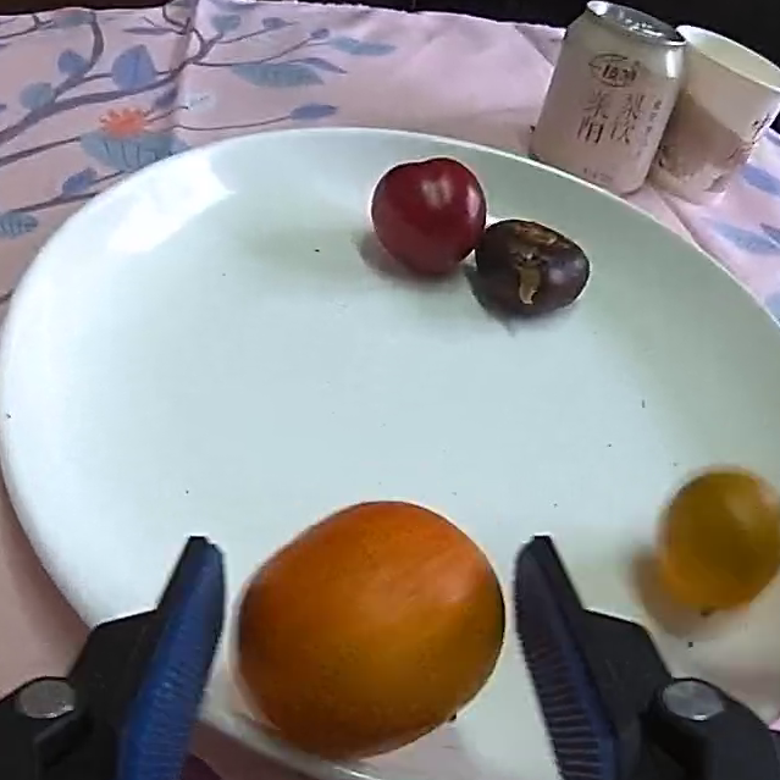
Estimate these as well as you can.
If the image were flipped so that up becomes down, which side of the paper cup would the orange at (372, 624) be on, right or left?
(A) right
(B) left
(B)
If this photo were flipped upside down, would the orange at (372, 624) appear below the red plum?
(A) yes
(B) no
(B)
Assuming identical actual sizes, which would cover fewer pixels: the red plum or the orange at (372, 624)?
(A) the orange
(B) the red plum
(B)
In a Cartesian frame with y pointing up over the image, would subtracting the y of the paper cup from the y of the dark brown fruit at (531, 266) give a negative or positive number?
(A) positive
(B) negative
(B)
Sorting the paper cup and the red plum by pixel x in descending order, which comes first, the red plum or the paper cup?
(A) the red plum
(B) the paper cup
(B)
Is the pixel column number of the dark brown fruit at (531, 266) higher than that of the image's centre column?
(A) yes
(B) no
(A)
